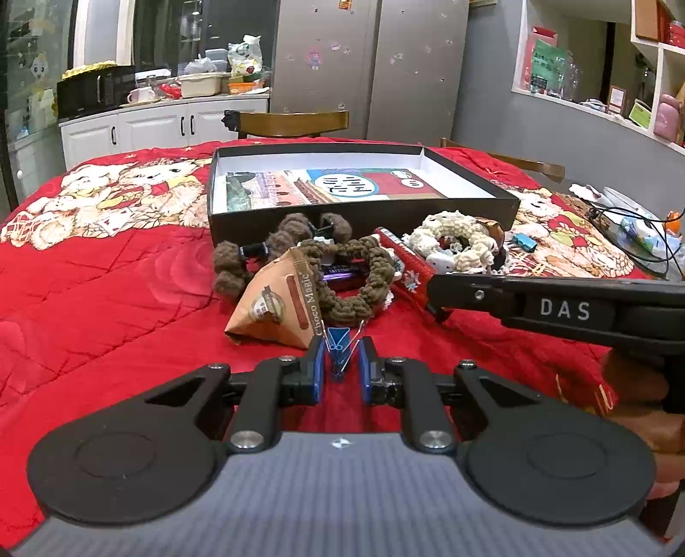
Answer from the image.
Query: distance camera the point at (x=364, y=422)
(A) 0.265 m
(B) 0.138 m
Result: (B) 0.138 m
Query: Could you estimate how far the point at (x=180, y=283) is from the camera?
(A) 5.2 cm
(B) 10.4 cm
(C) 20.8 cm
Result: (C) 20.8 cm
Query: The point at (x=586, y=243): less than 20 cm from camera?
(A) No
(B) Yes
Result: (A) No
